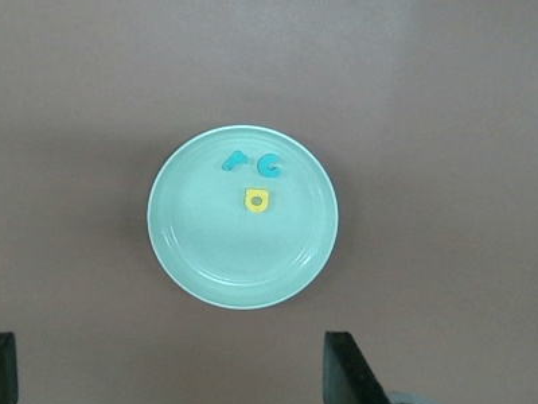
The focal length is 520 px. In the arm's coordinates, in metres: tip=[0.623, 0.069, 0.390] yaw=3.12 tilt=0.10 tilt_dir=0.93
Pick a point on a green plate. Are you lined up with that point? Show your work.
Green plate: pixel (221, 248)
Going straight down, the gripper lands at: (217, 141)
Offset right in the picture: about 0.003 m
Offset up in the picture: about -0.119 m
Picture right, in the arm's axes = (cos(yaw), sin(yaw)) = (cos(3.12), sin(3.12)) = (-1.000, 0.022)
Picture up, in the arm's axes = (-sin(yaw), cos(yaw)) = (-0.022, -1.000)
Move = offset right * picture right + offset up * picture up = 0.003 * (-1.000, 0.022) + (-0.119) * (-0.022, -1.000) = (0.000, 0.119) m
Target = tip + move = (0.623, 0.069) + (0.000, 0.119) = (0.623, 0.188) m
Distance to move = sqrt(0.000^2 + 0.119^2) = 0.119 m
Lined up (within 0.02 m)? 0.119 >= 0.02, so no
